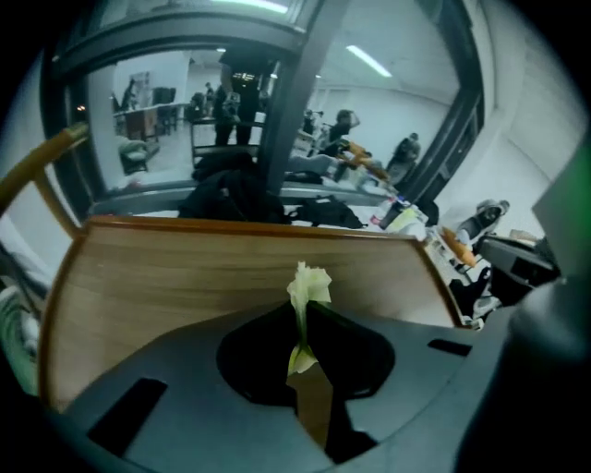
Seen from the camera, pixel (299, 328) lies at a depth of ten centimetres.
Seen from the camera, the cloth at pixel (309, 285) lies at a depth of ten centimetres.
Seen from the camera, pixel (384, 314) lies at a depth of fifteen centimetres.
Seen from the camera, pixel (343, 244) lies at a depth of twenty-one centimetres.
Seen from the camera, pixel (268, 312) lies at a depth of eight centimetres.
